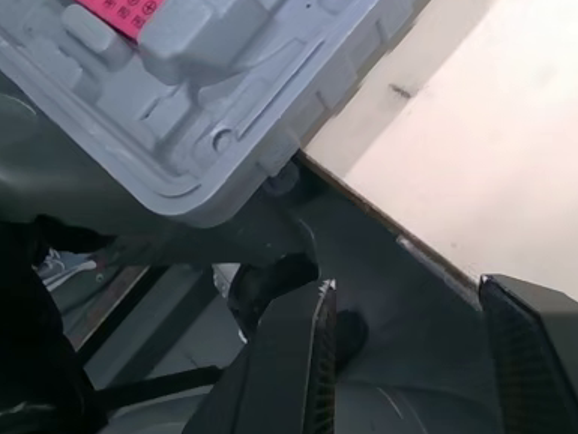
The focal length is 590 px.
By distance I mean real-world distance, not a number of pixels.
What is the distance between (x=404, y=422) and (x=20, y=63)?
0.259 meters

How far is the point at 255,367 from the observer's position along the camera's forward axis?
0.234 ft

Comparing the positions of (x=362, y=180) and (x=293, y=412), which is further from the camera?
(x=362, y=180)

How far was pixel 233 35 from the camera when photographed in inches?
7.28

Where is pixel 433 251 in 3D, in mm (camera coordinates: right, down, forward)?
(38, 9, 149)

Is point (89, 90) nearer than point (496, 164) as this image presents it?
No

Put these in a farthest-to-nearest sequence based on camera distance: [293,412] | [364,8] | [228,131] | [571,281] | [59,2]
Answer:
1. [59,2]
2. [228,131]
3. [364,8]
4. [571,281]
5. [293,412]

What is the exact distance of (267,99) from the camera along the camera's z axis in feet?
0.521

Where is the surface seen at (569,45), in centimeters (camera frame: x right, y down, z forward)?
(7.6, -4.7, 15.3)

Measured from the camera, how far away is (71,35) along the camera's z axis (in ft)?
0.692

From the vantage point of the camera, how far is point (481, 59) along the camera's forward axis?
162 mm

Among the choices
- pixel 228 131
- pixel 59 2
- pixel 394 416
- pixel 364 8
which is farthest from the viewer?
pixel 394 416

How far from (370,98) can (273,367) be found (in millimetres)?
118

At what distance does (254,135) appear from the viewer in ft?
0.520

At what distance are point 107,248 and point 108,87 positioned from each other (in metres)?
0.227

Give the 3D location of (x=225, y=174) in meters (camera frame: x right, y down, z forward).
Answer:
(-0.016, -0.011, 0.158)

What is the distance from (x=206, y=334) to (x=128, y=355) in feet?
0.448

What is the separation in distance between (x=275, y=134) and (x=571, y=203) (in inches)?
3.10

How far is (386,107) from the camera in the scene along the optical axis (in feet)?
0.556

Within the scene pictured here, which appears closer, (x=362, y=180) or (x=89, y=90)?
(x=362, y=180)

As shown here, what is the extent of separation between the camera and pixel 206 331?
0.910m

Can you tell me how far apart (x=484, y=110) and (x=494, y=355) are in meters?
0.085

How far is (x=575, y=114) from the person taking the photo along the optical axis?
0.145 m
